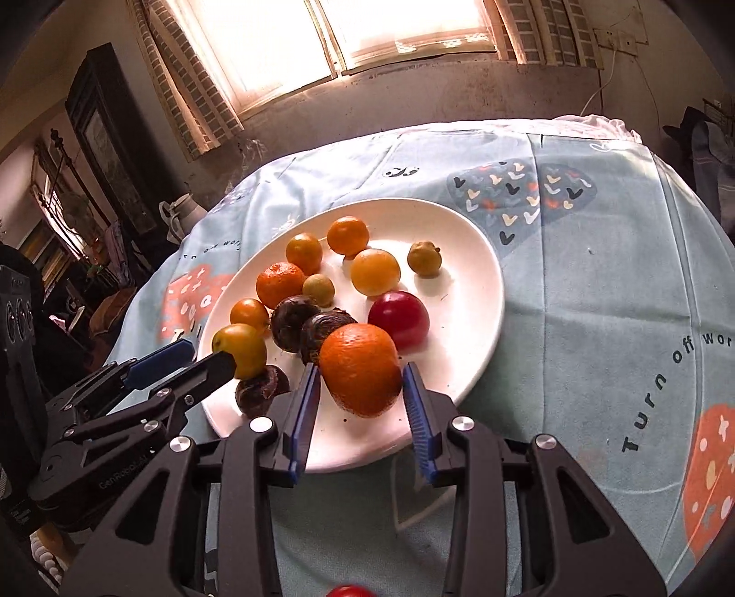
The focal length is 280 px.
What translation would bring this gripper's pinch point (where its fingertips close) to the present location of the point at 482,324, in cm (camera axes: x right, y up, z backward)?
(6.9, 2.2, -2.9)

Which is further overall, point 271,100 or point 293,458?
point 271,100

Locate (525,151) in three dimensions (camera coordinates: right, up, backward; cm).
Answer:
(22.2, 20.4, -30.3)

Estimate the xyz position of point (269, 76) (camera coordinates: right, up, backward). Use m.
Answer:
(-0.380, 0.899, -0.826)

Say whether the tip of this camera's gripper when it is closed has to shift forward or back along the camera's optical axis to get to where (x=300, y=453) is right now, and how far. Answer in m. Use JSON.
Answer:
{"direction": "back", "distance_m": 0.054}

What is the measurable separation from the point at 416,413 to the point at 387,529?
95 mm

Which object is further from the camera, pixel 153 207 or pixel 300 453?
pixel 153 207

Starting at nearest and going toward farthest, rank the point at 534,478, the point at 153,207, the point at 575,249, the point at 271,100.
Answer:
the point at 534,478, the point at 575,249, the point at 271,100, the point at 153,207

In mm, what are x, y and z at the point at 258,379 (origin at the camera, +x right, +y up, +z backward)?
(-75, -56, -184)

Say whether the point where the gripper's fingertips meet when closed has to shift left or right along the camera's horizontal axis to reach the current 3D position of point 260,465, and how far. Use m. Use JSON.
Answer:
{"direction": "left", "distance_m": 0.030}

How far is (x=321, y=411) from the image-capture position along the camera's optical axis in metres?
0.178

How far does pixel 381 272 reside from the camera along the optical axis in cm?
21.0

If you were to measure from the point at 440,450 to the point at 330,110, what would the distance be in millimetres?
1119

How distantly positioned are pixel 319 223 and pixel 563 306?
0.822 feet

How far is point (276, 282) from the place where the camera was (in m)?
0.234

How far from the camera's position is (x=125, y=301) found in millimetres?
1344

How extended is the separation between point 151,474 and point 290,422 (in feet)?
0.157

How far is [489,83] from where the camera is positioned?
66.5 cm

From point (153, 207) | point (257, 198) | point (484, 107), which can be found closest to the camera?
point (257, 198)

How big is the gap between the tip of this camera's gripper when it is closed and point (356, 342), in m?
0.023

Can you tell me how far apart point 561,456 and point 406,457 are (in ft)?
0.343

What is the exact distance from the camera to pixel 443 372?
162mm

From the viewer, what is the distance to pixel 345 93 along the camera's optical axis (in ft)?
2.702

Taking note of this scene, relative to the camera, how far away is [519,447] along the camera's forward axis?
7.1 centimetres

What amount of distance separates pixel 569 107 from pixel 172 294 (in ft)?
3.995

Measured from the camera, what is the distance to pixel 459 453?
7.0 centimetres

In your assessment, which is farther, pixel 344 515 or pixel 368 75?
pixel 368 75
